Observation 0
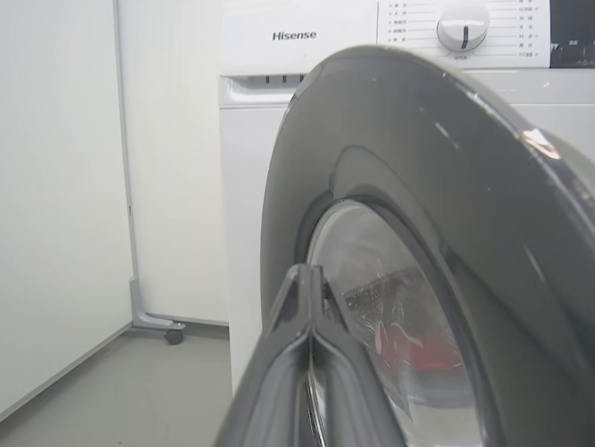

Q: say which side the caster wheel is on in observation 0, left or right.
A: Left.
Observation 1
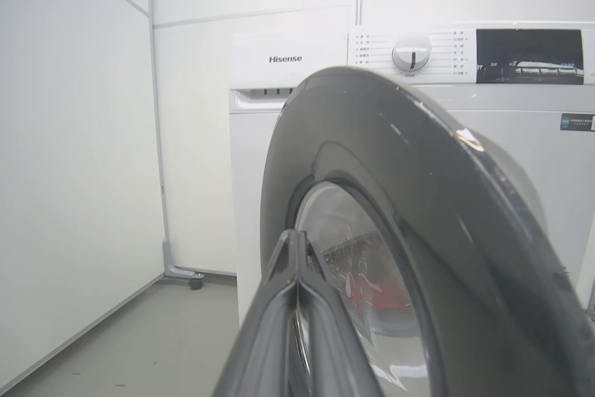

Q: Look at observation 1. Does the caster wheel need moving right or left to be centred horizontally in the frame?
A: Right.
